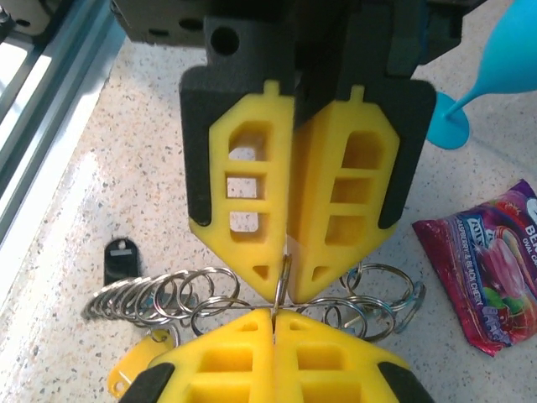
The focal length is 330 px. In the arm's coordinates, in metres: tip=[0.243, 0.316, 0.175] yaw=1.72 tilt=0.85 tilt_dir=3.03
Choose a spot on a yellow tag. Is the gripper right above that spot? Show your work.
Yellow tag: at (135, 363)
Going straight down, the gripper lands at: (213, 326)
Offset right in the picture: about -0.050 m
Offset up in the picture: about -0.023 m
Picture right, in the arm's axes = (cos(yaw), sin(yaw)) = (cos(1.72), sin(1.72)) = (-0.149, 0.989)
Picture up, in the arm's axes = (-sin(yaw), cos(yaw)) = (-0.989, -0.149)
Move = offset right * picture right + offset up * picture up = -0.050 * (-0.149, 0.989) + (-0.023) * (-0.989, -0.149) = (0.030, -0.046) m
Target = tip + move = (0.243, 0.316) + (0.030, -0.046) = (0.273, 0.270) m
Distance to move = sqrt(0.030^2 + (-0.046)^2) = 0.055 m
Lined up (within 0.02 m)? 0.055 >= 0.02, so no
